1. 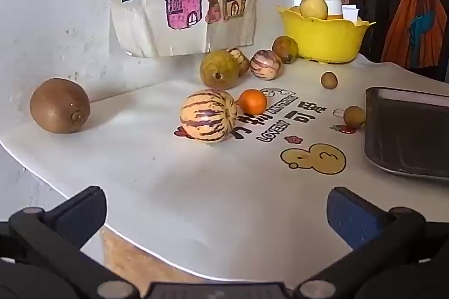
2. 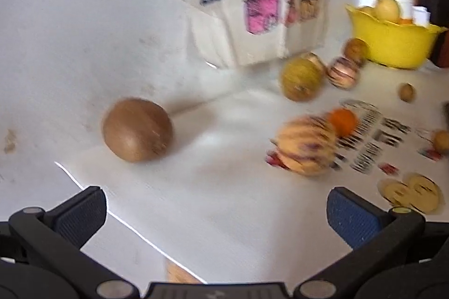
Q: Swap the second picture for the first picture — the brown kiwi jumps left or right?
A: left
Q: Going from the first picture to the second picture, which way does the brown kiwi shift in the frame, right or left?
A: right
